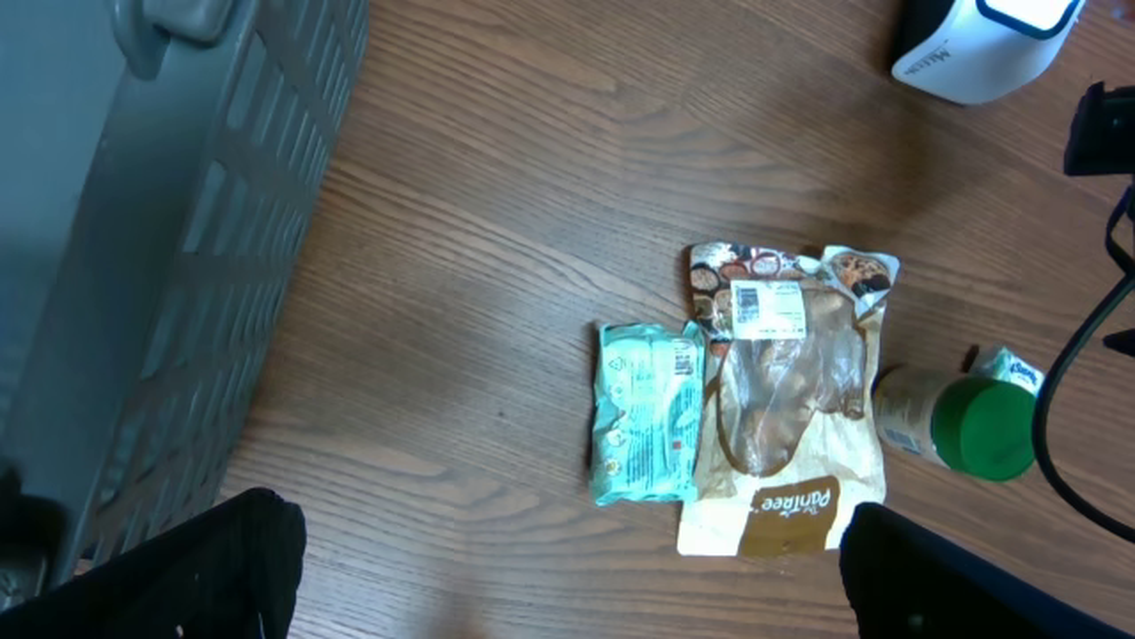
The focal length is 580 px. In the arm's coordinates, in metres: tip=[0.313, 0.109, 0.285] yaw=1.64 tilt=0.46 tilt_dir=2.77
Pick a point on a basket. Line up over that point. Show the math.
Basket: at (180, 267)
Going straight down, the gripper lands at: (474, 354)
Offset right in the picture ≈ -0.085 m
Offset up in the picture ≈ 0.044 m
Picture right, in the arm's axes = (cos(yaw), sin(yaw)) = (cos(1.64), sin(1.64)) = (-0.069, 0.998)
Picture up, in the arm's axes = (-sin(yaw), cos(yaw)) = (-0.998, -0.069)
Move = offset right × picture right + offset up × picture up = -0.085 × (-0.069, 0.998) + 0.044 × (-0.998, -0.069) = (-0.038, -0.088) m
Target = tip + move = (0.313, 0.109) + (-0.038, -0.088) = (0.275, 0.021) m
Distance to move = √((-0.038)² + (-0.088)²) = 0.096 m
Lined up before the move (within 0.02 m)? 0.096 ≥ 0.02, so no
